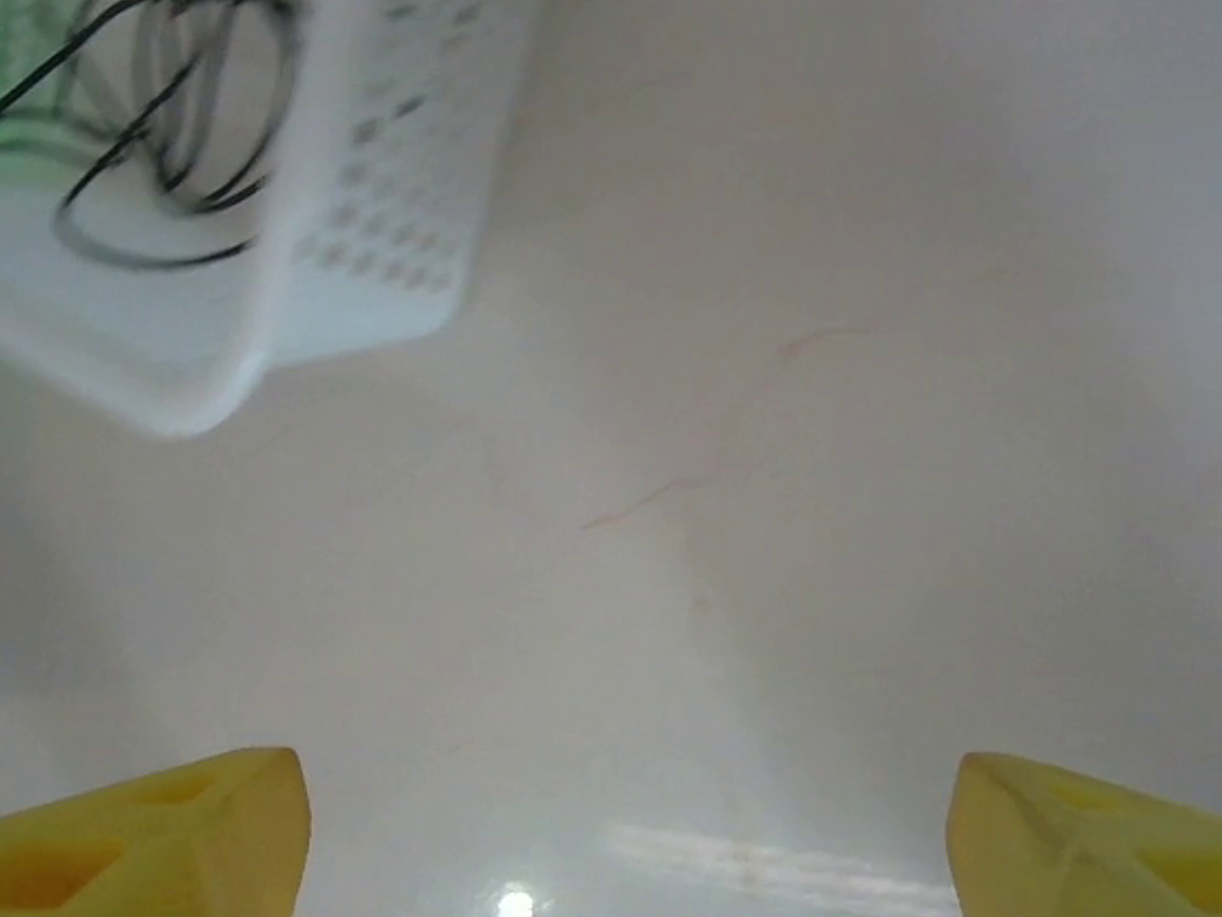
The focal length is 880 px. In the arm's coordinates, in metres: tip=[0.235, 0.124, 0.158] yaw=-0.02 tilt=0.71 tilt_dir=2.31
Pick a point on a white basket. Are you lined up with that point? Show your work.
White basket: at (366, 219)
Spot straight below the gripper: (921, 629)
Gap right in the image ≈ -0.124 m
Gap up in the image ≈ 0.105 m
Image right, in the arm's axes = (cos(yaw), sin(yaw)) = (cos(-0.02), sin(-0.02)) = (1.000, -0.020)
Image up, in the arm's axes = (-sin(yaw), cos(yaw)) = (0.020, 1.000)
Move = gap right × image right + gap up × image up = -0.124 × (1.000, -0.020) + 0.105 × (0.020, 1.000) = (-0.122, 0.107) m
Target = tip + move = (0.235, 0.124) + (-0.122, 0.107) = (0.113, 0.231) m
Length of the move = √((-0.122)² + 0.107²) = 0.162 m
Lined up (within 0.02 m)? 0.162 ≥ 0.02, so no
